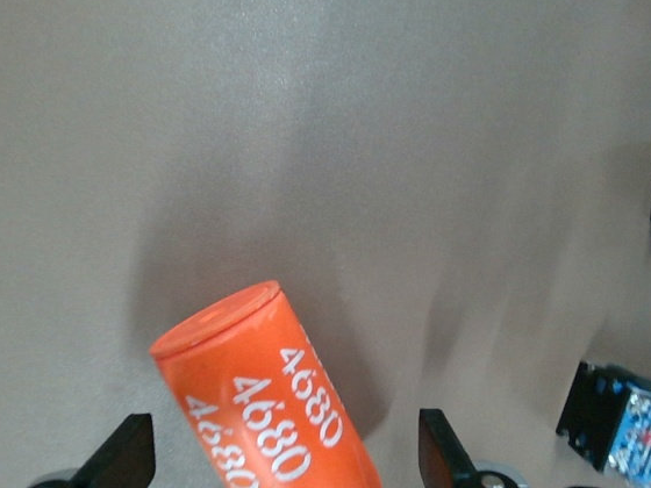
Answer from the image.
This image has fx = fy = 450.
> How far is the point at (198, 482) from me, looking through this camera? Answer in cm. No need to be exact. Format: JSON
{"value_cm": 17}
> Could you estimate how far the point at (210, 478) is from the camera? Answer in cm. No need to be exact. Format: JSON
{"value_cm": 17}
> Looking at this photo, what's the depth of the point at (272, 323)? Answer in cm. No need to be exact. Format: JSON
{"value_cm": 13}
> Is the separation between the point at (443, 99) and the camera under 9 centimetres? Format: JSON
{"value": false}
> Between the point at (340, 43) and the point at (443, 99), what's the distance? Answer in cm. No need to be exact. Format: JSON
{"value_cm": 4}
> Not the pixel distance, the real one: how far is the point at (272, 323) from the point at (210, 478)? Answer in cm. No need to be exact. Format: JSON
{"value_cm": 9}
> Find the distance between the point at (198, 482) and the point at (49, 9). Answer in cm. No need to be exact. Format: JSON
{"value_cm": 18}
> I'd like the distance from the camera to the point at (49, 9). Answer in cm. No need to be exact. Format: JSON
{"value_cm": 15}
